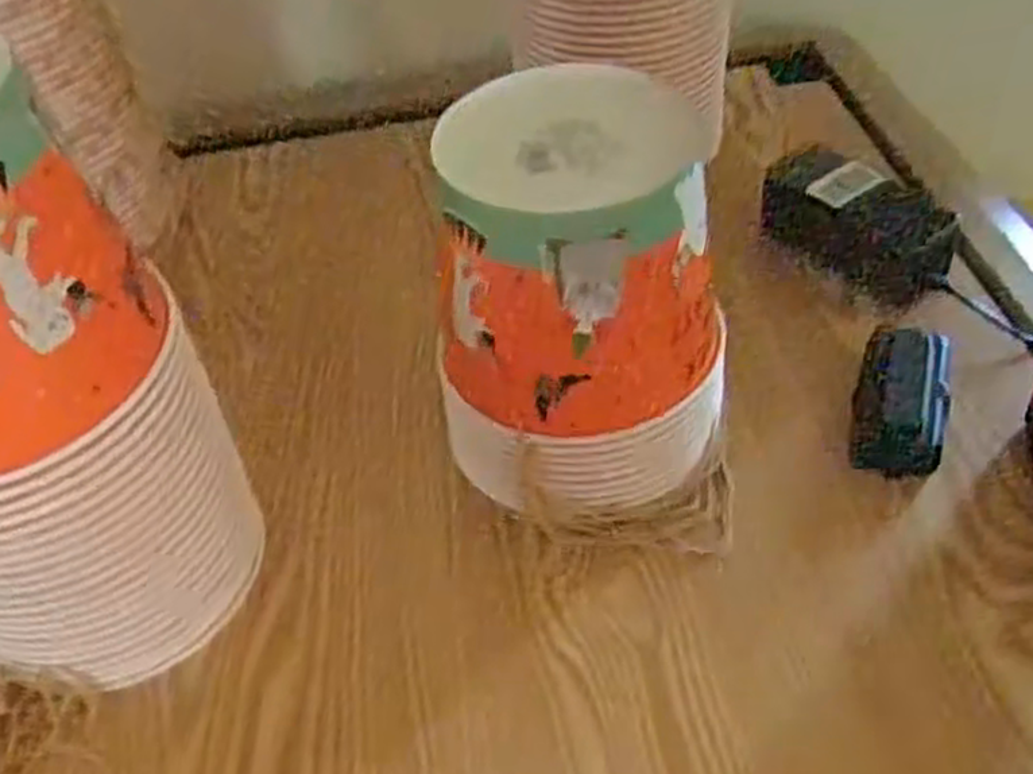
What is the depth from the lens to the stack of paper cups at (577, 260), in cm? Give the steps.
Edges: (571, 63), (589, 512)
True span parallel to the image plane ≈ 24.3 cm
Span in pixels = sqrt((589 - 571)^2 + (512 - 63)^2) = 449 px
Focal length ≈ 1030 px
Depth = focal length * true span / span in pixels = 1030 * 24.3 / 449 = 55.7 cm
